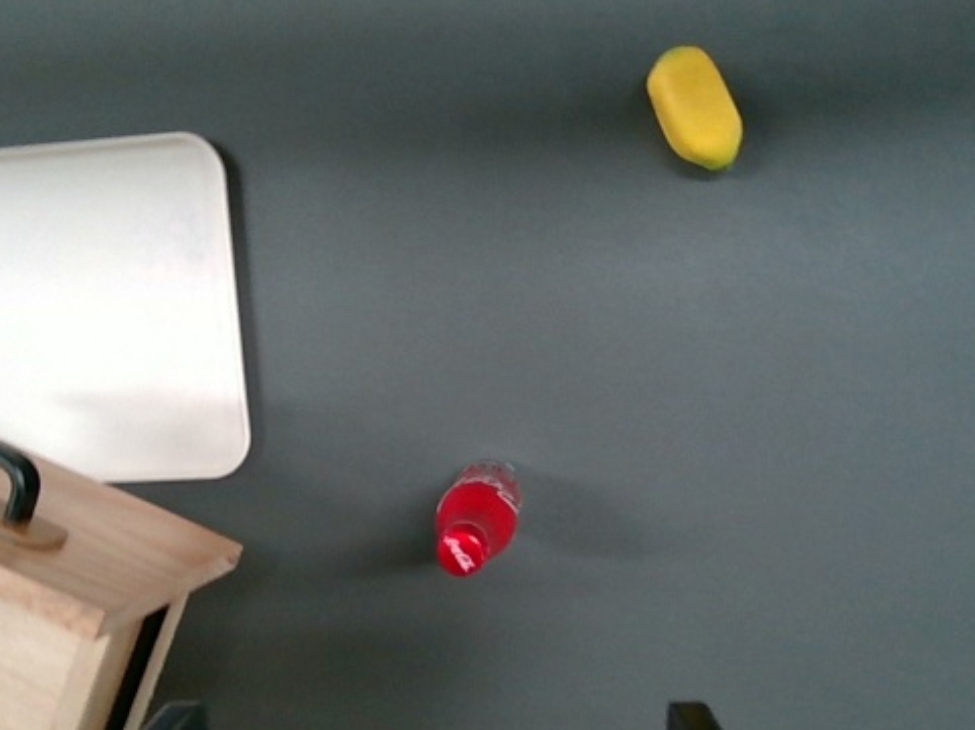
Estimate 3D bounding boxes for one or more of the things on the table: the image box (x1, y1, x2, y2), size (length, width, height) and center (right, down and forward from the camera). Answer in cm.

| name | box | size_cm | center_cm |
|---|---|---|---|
| red bottle | [435, 461, 522, 576] | [4.6, 3.9, 18.6] | [-0.4, 9.4, 52.2] |

